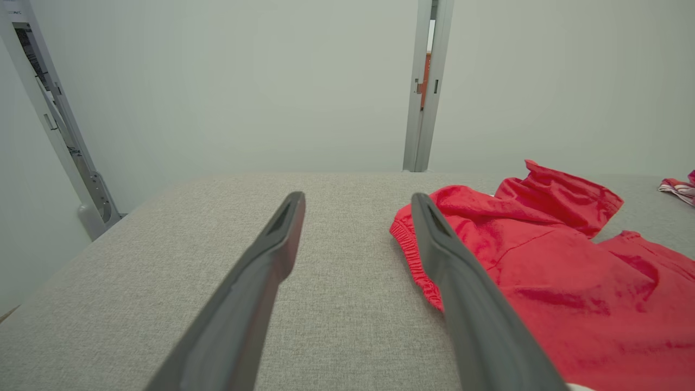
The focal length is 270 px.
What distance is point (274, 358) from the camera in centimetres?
20.1

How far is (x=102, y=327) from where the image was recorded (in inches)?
8.70

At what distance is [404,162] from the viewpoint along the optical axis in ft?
2.645

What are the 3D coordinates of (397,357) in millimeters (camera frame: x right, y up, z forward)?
(39, -131, 200)

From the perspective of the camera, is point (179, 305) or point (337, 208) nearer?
point (179, 305)

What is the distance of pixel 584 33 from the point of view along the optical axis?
2.071 feet

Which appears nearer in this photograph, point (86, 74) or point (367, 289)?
point (367, 289)

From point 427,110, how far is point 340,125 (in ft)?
0.795

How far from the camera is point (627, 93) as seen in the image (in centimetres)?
69.8

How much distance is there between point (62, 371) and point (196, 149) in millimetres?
697

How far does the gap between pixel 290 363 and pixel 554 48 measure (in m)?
0.873

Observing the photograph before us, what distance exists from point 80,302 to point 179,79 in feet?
2.072

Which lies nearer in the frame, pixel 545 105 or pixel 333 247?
pixel 333 247

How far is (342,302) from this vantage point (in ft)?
0.786

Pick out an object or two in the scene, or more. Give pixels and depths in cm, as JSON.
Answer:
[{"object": "garment", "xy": [569, 282], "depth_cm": 21.0}]

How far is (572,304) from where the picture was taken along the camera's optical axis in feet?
0.683

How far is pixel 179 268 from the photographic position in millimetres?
280

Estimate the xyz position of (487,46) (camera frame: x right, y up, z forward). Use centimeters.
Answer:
(35.0, 35.0, 65.2)
